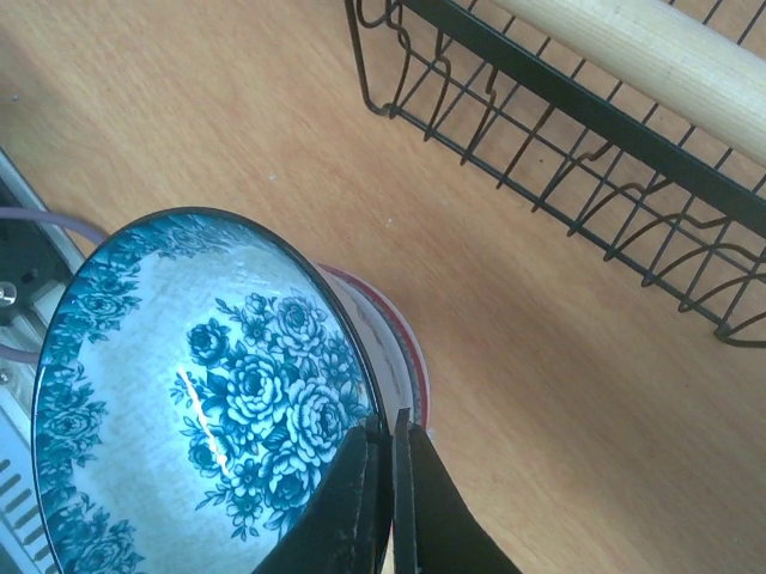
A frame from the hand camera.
Holding the gripper still, which way must the wooden handle at pixel column 676, row 60 be shifted, left or right as the camera sees it, to end up at the gripper?
Answer: Left.
To make the centring error on the wooden handle at pixel column 676, row 60 worse, should the camera be rotated left or right?
Answer: Left.
